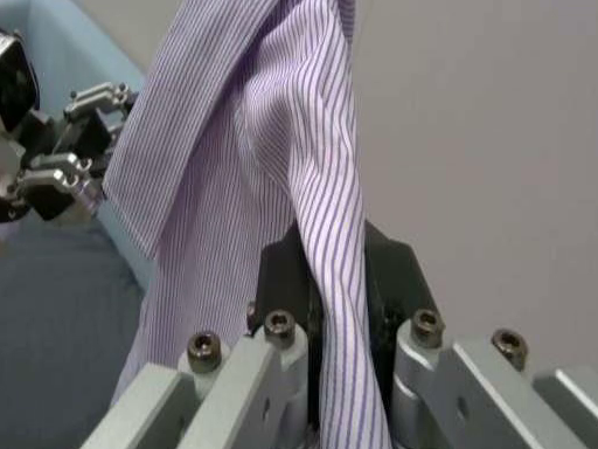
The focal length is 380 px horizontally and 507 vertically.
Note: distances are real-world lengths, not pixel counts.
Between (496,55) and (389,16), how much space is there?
0.619 feet

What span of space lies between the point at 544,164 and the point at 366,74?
319 mm

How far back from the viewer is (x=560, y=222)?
1.869ft

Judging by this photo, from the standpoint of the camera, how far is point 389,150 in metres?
0.709

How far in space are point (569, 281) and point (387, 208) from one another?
0.977 ft

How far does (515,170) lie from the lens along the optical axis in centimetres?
59.7

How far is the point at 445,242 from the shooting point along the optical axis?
665 millimetres

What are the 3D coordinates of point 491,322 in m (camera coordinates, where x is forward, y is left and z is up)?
(0.634, -0.323, -0.123)

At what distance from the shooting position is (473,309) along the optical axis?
650mm

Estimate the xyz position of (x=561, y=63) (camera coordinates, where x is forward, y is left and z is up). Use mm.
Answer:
(553, -378, 173)

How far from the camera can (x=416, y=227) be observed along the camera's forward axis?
69.4 centimetres

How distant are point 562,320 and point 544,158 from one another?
188 mm

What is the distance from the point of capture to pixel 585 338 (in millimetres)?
564

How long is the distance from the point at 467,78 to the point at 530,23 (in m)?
0.099

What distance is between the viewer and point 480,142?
0.621m

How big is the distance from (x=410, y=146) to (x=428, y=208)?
0.291 feet

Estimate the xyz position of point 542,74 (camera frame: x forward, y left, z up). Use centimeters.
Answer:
(56.6, -36.0, 16.6)

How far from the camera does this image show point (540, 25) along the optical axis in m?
0.564
